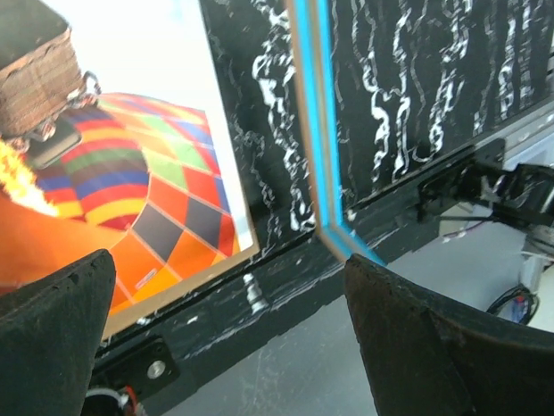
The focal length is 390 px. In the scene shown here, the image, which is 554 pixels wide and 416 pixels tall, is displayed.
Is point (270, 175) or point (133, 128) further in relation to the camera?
point (270, 175)

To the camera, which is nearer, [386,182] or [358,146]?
[358,146]

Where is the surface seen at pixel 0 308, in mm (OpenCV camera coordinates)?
(-63, 23, 80)

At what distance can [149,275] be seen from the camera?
1.213 ft

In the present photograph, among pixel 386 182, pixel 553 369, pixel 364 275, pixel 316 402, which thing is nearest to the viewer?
pixel 553 369

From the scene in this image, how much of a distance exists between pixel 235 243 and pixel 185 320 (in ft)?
0.35

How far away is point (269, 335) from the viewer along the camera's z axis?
50.8cm

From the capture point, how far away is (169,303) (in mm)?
395

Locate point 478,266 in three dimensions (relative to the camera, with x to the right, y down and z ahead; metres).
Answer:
(0.384, 0.113, 0.783)

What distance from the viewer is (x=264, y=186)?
42.2cm

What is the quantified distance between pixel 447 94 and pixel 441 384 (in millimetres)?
540

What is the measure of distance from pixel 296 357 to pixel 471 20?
1.674 feet

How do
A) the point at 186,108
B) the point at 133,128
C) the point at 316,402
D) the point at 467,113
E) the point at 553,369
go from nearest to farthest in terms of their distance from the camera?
the point at 553,369 → the point at 133,128 → the point at 186,108 → the point at 467,113 → the point at 316,402

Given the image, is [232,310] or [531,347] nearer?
[531,347]

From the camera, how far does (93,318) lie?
12.0cm

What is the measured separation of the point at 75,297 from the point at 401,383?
3.63 inches

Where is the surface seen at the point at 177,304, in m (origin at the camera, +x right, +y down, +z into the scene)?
(-0.109, 0.106, 0.410)

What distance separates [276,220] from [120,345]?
21.7cm

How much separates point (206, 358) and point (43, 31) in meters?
0.38

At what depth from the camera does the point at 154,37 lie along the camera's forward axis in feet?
0.99

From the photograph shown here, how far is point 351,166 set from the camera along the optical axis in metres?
0.49

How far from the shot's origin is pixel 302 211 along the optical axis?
18.42 inches

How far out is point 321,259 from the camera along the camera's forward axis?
51.8 cm
